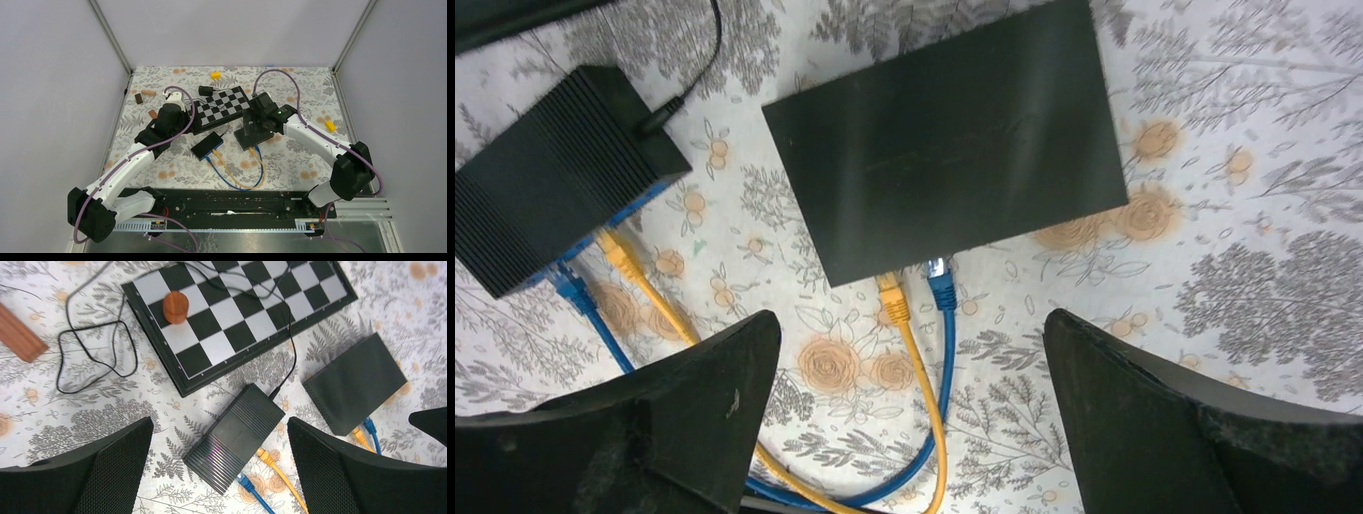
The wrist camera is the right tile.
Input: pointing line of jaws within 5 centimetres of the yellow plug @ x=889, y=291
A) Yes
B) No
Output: B
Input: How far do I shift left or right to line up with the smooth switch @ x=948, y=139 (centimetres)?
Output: right: 1.7 centimetres
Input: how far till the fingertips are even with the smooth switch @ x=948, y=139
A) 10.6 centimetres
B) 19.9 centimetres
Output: A
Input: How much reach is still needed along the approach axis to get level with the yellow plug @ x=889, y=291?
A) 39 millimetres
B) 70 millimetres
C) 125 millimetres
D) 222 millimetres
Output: B
